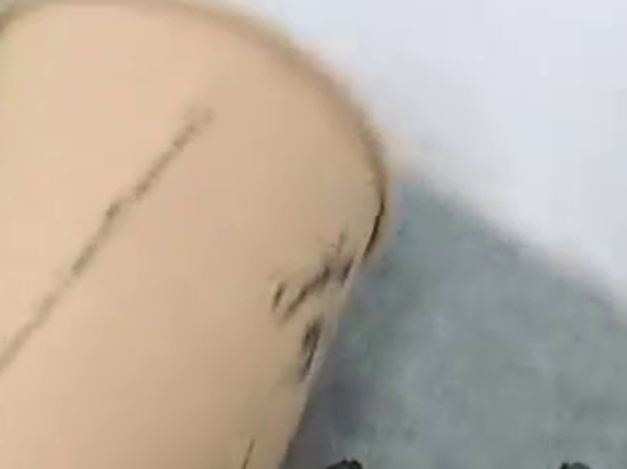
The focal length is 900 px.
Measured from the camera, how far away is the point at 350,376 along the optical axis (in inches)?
7.33

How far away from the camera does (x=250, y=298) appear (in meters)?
0.12

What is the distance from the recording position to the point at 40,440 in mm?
105

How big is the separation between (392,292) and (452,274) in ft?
0.06

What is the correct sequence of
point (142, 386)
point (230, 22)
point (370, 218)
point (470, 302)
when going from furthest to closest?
point (470, 302) > point (370, 218) > point (230, 22) > point (142, 386)

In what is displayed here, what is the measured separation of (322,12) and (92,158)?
0.12 meters

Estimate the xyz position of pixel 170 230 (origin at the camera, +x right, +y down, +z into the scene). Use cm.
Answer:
(-1.8, 0.0, 12.0)

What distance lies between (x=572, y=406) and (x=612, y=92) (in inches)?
2.87

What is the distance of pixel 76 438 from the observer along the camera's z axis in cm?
10.7

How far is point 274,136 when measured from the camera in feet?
0.43

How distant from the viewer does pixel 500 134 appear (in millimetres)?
224

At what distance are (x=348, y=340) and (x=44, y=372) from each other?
0.300ft

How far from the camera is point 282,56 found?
0.14 m

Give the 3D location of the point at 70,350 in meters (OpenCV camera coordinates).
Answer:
(-0.028, 0.014, 0.111)

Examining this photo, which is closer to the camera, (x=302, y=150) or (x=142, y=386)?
(x=142, y=386)

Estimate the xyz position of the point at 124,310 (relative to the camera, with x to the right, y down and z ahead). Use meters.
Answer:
(-0.023, 0.009, 0.114)

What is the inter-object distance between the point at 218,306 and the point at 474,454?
0.09 m

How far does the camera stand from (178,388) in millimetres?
115

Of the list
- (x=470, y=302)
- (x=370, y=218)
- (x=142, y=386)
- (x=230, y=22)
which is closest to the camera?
(x=142, y=386)

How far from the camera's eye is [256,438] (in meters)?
0.12

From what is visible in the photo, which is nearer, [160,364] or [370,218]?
[160,364]
